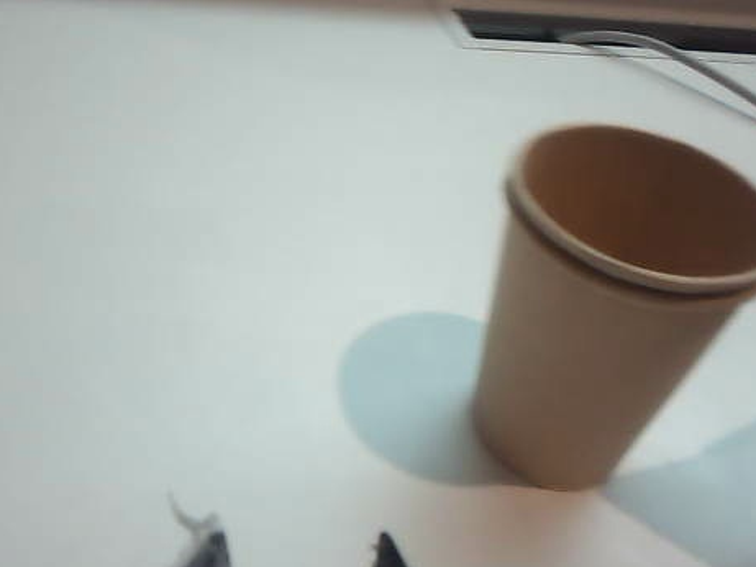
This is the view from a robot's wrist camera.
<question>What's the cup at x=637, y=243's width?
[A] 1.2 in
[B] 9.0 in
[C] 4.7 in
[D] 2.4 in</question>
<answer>[D]</answer>
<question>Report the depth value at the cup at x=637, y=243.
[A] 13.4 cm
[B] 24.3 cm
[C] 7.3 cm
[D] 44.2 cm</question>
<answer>[B]</answer>
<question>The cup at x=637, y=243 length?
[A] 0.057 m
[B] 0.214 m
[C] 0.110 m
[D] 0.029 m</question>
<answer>[C]</answer>
